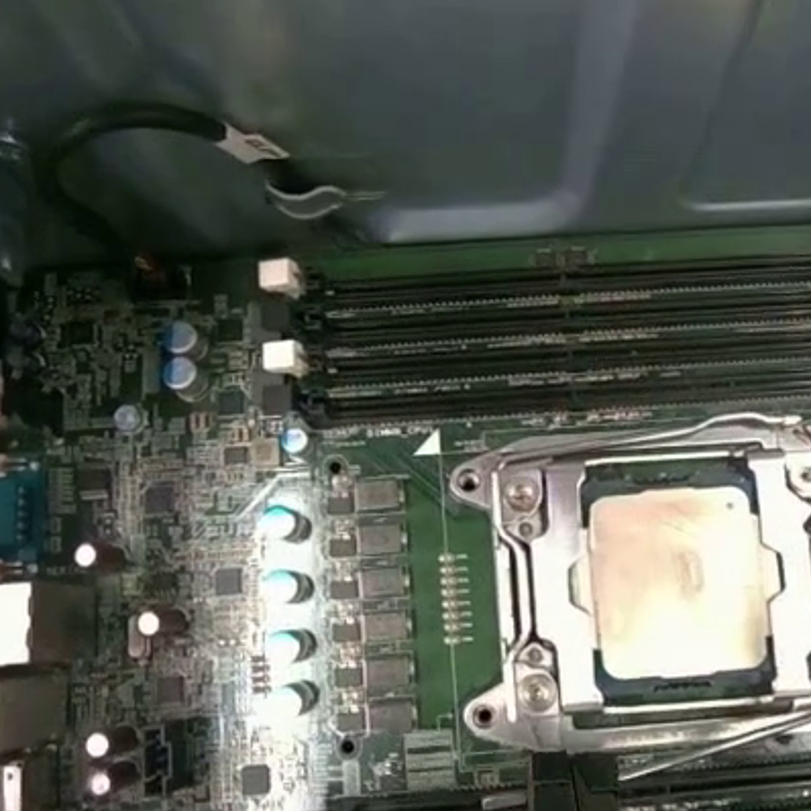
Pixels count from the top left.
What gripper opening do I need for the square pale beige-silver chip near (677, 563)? 4.1 cm
